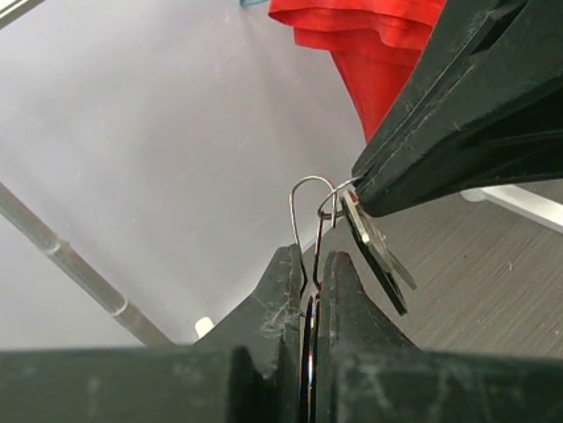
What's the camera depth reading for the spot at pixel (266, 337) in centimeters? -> 8.5
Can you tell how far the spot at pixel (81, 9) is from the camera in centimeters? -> 64.1
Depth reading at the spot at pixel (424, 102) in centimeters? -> 11.2
